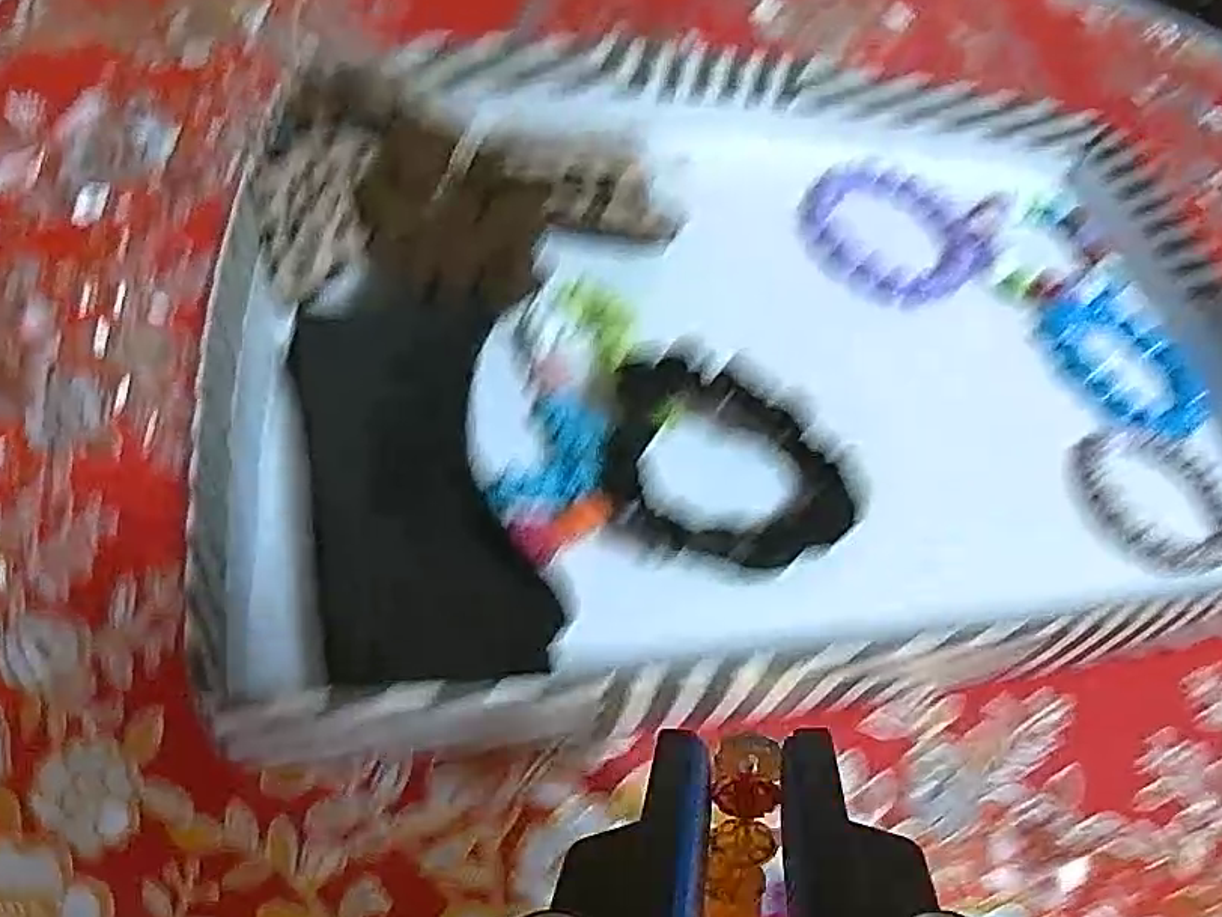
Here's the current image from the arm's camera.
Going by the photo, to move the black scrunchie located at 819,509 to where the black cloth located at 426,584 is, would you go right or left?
left
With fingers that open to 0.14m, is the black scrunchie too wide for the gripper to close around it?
no
